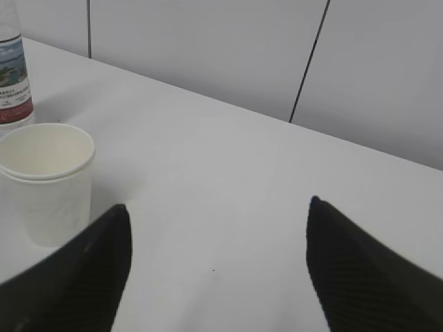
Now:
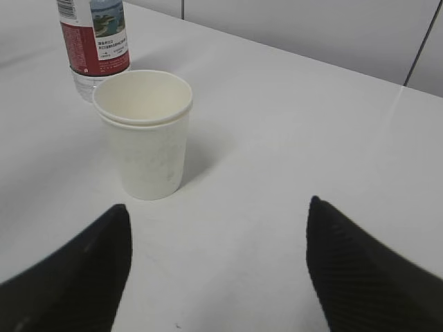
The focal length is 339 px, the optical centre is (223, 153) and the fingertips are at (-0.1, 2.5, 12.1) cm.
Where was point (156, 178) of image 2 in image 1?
[62, 225]
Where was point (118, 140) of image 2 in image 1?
[23, 195]
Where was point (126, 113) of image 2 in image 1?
[29, 169]
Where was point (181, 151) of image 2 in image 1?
[86, 197]
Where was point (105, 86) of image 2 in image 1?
[9, 141]
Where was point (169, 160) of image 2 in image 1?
[75, 207]
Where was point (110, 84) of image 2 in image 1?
[14, 138]
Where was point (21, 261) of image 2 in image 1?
out of view
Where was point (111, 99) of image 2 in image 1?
[14, 154]
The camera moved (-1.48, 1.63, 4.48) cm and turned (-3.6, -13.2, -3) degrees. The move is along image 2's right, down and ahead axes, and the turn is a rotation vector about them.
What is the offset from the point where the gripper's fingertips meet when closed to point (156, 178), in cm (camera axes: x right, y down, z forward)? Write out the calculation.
Same point in image 1: (62, 225)
Lens distortion: small, but the parallax is too slight for a reliable depth
Estimated depth ≈ 27.1 cm
Right of the camera = (x − centre x) × depth ÷ focal length = (156 − 223) × 27.1 ÷ 339 = -5.4 cm
Down from the camera = (y − centre y) × depth ÷ focal length = (178 − 153) × 27.1 ÷ 339 = 2.0 cm
From the fingertips = (right, down, depth) − fingertips = (-5.4, 2.0, 27.1) − (-0.1, 2.5, 12.1) = (-5.3, -0.5, 15.0) cm
Between the fingers? no
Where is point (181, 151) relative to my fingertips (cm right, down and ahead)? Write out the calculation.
Same point in image 1: (86, 197)
Lens distortion: small
With the camera's turn undone = (86, 197) rotated by (3.6, 13.2, 3) degrees = (170, 169)
Disparity in y = 169 − 151 = 18 px
Pixels from centre = 169 − 153 = 16 px
Depth = (focal length × move down − pixels from centre × move ahead) ÷ disparity = (339 × 1.63 − 16 × 4.48) ÷ 18 = (552.57 − 71.68) ÷ 18 = 480.89 ÷ 18 = 26.7 cm
Right of the camera = (x − centre x) × depth ÷ focal length = (181 − 223) × 26.7 ÷ 339 = -3.3 cm
Down from the camera = (y − centre y) × depth ÷ focal length = (151 − 153) × 26.7 ÷ 339 = -0.2 cm
From the fingertips = (right, down, depth) − fingertips = (-3.3, -0.2, 26.7) − (-0.1, 2.5, 12.1) = (-3.2, -2.7, 14.6) cm
Between the fingers? no
